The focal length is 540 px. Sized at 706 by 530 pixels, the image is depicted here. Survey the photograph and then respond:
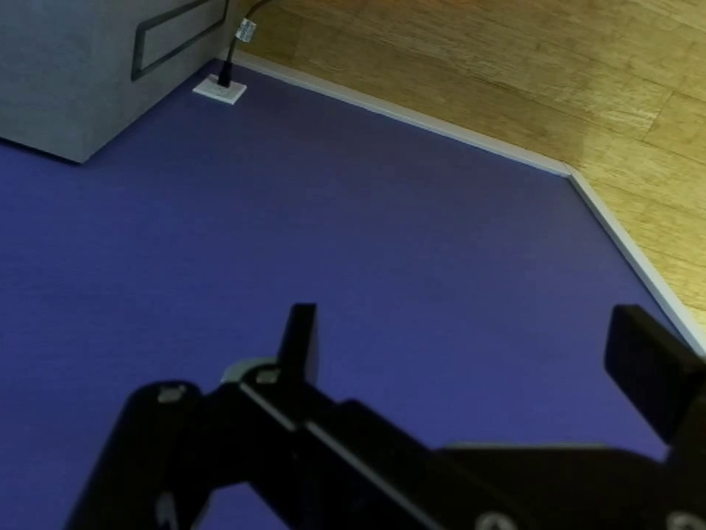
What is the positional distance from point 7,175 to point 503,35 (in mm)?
1118

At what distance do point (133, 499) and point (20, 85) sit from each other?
703 millimetres

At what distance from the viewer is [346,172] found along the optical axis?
962 millimetres

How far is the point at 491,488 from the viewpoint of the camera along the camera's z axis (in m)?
0.082

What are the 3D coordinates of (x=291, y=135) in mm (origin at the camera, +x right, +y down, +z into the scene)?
(-115, -243, 1019)

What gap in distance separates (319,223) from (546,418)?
15.48 inches

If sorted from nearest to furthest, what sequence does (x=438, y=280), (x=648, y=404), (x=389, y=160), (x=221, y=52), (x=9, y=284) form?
(x=648, y=404) → (x=9, y=284) → (x=438, y=280) → (x=389, y=160) → (x=221, y=52)

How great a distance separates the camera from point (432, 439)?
493 millimetres

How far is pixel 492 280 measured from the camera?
0.794 metres

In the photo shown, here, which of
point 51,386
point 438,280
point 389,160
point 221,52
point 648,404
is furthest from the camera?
point 221,52

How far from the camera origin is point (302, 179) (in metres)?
0.874

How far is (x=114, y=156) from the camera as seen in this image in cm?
74.3

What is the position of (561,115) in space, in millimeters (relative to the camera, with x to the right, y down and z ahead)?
(547, -393, 1406)

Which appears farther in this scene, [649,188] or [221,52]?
[649,188]

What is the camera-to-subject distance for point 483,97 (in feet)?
4.554

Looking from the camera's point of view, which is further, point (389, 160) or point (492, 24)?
point (492, 24)

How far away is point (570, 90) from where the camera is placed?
137.4cm

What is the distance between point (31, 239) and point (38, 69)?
0.215 metres

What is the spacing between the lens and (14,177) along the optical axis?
0.628m

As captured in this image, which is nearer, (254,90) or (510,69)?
(254,90)

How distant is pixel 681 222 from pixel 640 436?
1210 millimetres

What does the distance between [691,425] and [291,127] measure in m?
1.024

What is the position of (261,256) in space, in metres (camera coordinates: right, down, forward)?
(-0.111, -0.010, 0.657)
